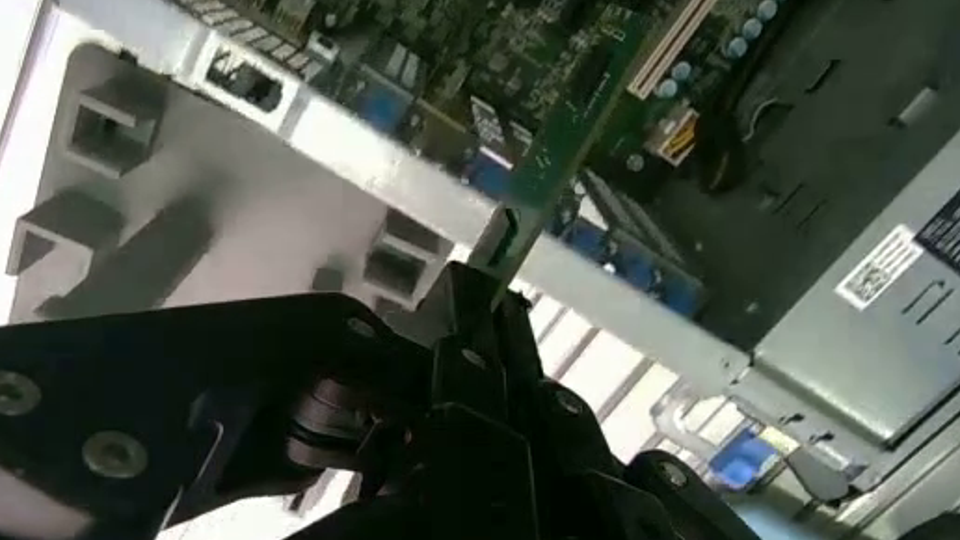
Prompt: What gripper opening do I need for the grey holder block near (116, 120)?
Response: 3.6 centimetres.

